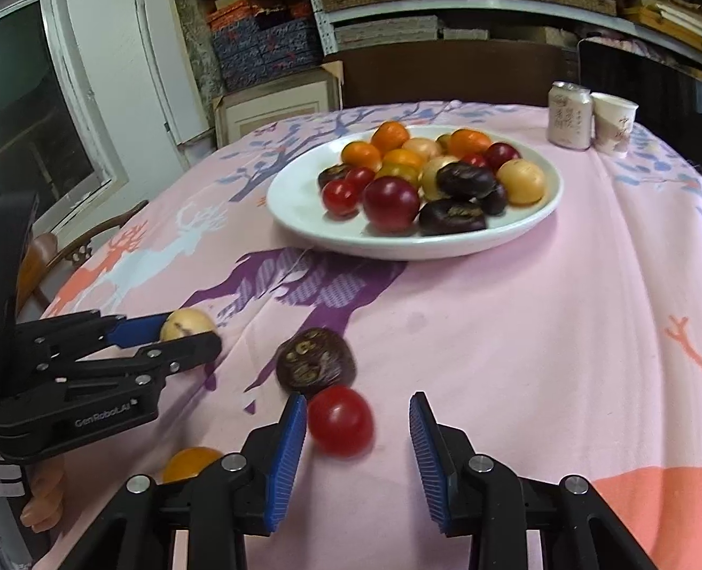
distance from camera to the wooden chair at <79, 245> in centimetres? 83.2 cm
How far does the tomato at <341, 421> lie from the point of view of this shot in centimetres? 12.5 cm
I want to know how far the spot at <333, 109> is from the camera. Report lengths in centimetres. 114.3 cm
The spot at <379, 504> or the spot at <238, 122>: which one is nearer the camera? the spot at <379, 504>
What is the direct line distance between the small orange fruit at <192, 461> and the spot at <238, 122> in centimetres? 152.5 cm
